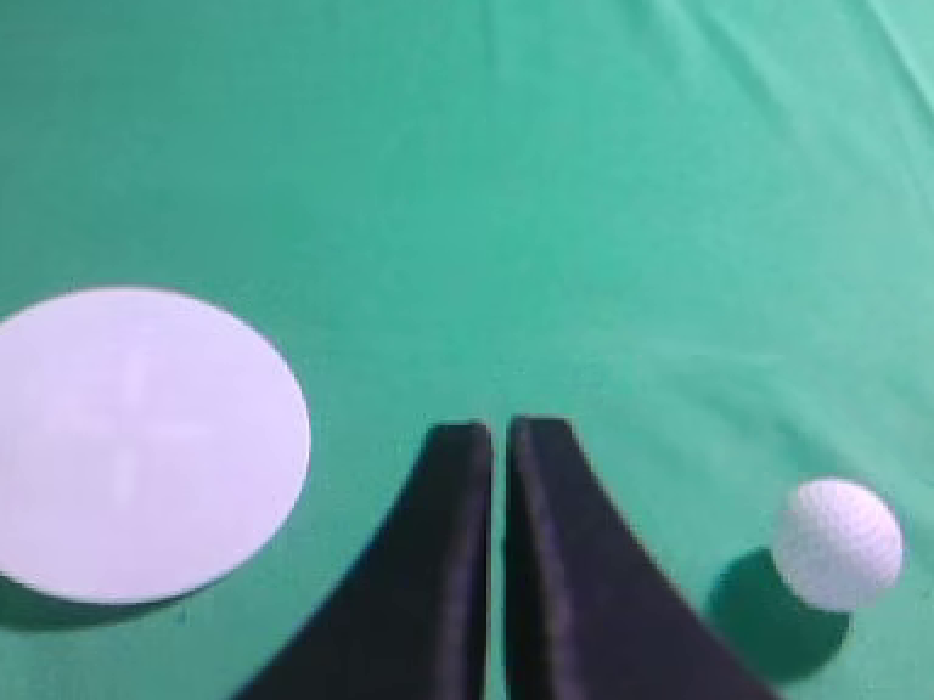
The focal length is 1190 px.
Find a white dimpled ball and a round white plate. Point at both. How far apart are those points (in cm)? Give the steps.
White dimpled ball: pixel (840, 535), depth ≈ 36.5 cm
Round white plate: pixel (115, 450), depth ≈ 38.8 cm
Offset across the image ≈ 22.8 cm
Depth offset = 38.8 - 36.5 = 2.3 cm
Total distance = √(offset across the image² + depth offset²) = √(22.8² + 2.3²) = 22.9 cm
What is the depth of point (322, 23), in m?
0.600
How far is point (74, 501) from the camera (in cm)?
37.2
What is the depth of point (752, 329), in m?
0.479
